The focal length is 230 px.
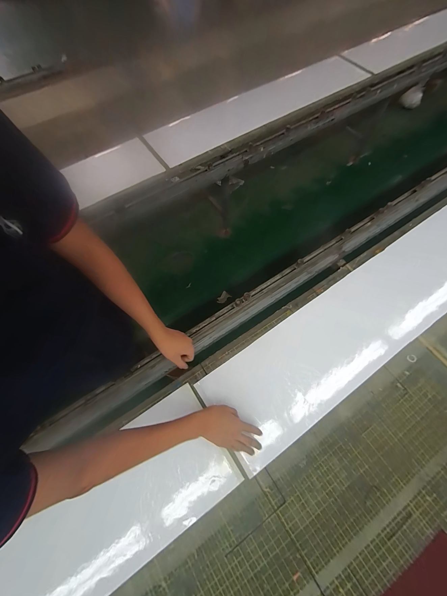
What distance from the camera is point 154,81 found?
1.164m

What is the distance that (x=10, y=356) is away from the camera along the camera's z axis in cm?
42.2

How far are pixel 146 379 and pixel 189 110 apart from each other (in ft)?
4.527

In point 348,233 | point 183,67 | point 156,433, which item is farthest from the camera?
point 183,67

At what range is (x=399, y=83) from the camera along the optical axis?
1381mm

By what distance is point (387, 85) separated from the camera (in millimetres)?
1355

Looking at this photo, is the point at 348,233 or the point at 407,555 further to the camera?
the point at 348,233

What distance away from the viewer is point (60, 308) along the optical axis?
49.0 cm

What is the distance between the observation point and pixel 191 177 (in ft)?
3.556

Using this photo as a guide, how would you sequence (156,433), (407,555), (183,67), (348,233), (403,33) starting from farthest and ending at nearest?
(403,33)
(183,67)
(348,233)
(407,555)
(156,433)

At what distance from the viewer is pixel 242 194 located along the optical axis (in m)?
2.062

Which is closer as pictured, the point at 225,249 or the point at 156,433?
the point at 156,433

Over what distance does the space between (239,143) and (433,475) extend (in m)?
1.546

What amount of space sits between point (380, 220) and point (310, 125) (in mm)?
718

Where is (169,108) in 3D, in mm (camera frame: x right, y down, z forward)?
(-295, -1042, 1241)

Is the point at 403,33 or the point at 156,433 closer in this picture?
the point at 156,433

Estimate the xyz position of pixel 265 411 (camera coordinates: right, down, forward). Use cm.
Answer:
(13.7, 36.6, 72.9)

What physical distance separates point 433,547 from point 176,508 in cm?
71.6

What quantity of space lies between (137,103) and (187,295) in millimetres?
1176

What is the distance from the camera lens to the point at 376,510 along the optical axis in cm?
59.8

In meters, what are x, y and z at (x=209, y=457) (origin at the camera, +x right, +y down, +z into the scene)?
(-0.040, 0.464, 0.656)

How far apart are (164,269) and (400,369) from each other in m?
1.527

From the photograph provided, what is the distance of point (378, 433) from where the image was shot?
667 mm
